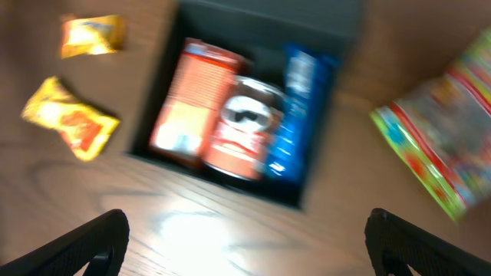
**Question:** Which direction, right or left, would the yellow packet at (54, 110) need to go to end up on the other side of the can at (251, 113) as seen by the camera?
1: left
2: right
**Answer:** 2: right

**Question:** Pushing the yellow packet at (54, 110) from its right side in the image, would it travel toward the edge or the middle of the photo?
1: the edge
2: the middle
**Answer:** 1: the edge

